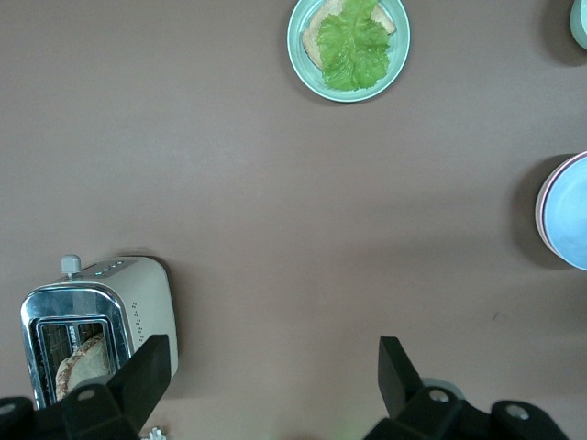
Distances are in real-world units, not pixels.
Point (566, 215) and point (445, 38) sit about 0.37 metres from each other.
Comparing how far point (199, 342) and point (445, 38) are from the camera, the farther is point (199, 342).
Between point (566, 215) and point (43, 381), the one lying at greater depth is point (566, 215).
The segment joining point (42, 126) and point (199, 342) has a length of 0.48 metres.
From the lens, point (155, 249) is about 0.65 metres away.
